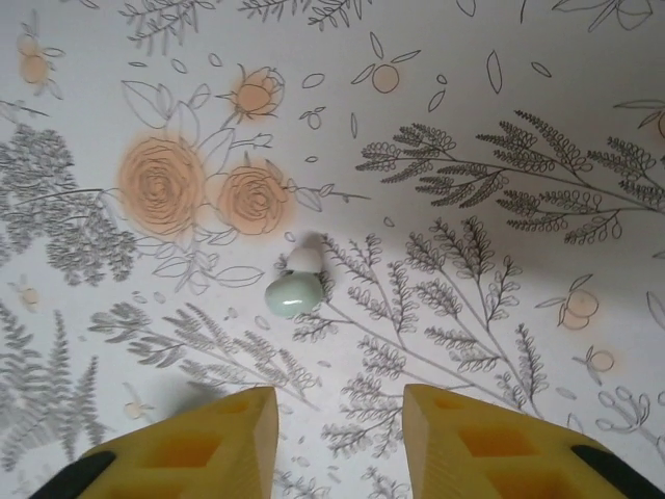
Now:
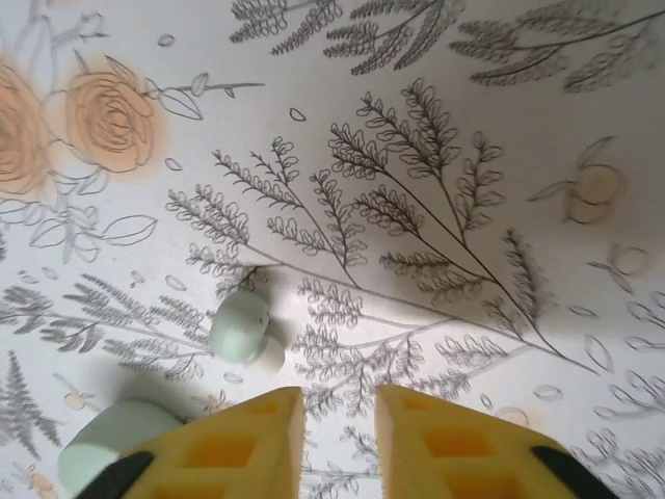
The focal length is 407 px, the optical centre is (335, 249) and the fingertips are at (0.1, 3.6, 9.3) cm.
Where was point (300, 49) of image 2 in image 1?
[401, 183]
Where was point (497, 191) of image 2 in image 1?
[515, 297]
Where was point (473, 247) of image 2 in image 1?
[493, 333]
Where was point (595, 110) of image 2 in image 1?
[583, 257]
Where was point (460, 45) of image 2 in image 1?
[503, 202]
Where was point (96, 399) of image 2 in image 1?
[153, 411]
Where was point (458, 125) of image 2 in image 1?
[495, 249]
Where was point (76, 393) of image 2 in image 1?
[138, 403]
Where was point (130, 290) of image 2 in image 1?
[222, 322]
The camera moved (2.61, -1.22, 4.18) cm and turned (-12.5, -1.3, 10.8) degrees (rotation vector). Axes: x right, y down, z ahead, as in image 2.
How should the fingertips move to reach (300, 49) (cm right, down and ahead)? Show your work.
Same point in image 1: (401, 183)
Lens distortion: small
Corrected for the turn = (401, 183) rotated by (12.5, 1.3, -10.8) degrees = (392, 74)
Parallax in x = 392 - 300 = 92 px
Pixels from centre = 392 - 335 = 57 px
Depth = (focal length * move right - pixels from centre * move ahead) / parallax = (407 * 2.61 - 57 * 4.18) / 92 = (1062.27 - 238.26) / 92 = 824.01 / 92 = 9.0 cm
Right of the camera = (x - centre x) * depth / focal length = (300 - 335) * 9.0 / 407 = -0.8 cm
Down from the camera = (y - centre y) * depth / focal length = (49 - 249) * 9.0 / 407 = -4.4 cm
From the fingertips = (right, down, depth) - fingertips = (-0.8, -4.4, 9.0) - (0.1, 3.6, 9.3) = (-0.9, -8.0, -0.3) cm
Between the fingers? no
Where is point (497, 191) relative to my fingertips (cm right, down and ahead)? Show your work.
Same point in image 1: (515, 297)
Lens distortion: small
Corrected for the turn = (515, 297) rotated by (12.5, 1.3, -10.8) degrees = (525, 172)
Parallax in x = 525 - 497 = 28 px
Pixels from centre = 525 - 335 = 190 px
Depth = (focal length * move right - pixels from centre * move ahead) / parallax = (407 * 2.61 - 190 * 4.18) / 28 = (1062.27 - 794.2) / 28 = 268.07 / 28 = 9.6 cm
Right of the camera = (x - centre x) * depth / focal length = (497 - 335) * 9.6 / 407 = 3.8 cm
Down from the camera = (y - centre y) * depth / focal length = (191 - 249) * 9.6 / 407 = -1.4 cm
From the fingertips = (right, down, depth) - fingertips = (3.8, -1.4, 9.6) - (0.1, 3.6, 9.3) = (3.7, -5.0, 0.3) cm
Between the fingers? no
